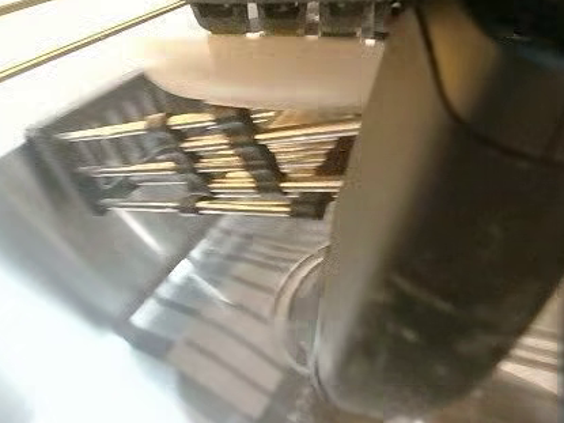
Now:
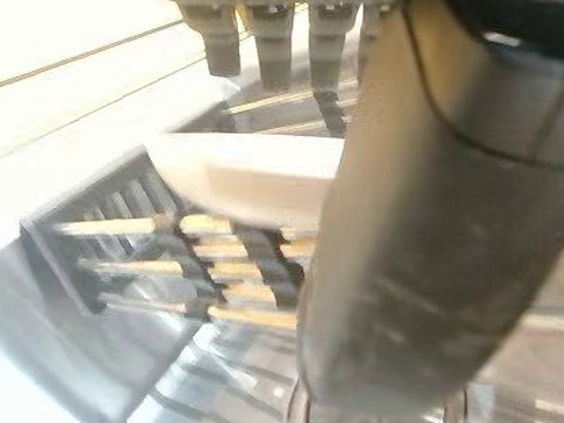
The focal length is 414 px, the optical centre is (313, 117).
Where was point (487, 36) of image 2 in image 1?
on the gripper
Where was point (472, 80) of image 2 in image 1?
on the gripper
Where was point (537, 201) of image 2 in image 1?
on the gripper
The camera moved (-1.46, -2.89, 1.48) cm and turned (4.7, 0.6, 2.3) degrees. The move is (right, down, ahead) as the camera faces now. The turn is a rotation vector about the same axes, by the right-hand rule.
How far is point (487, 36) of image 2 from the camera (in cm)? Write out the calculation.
In image 1: it moves with the camera, so can't triangulate
Depth by eye: about 5.1 cm
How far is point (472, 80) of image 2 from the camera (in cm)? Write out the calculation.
In image 1: it moves with the camera, so can't triangulate
Depth by eye: about 5.1 cm
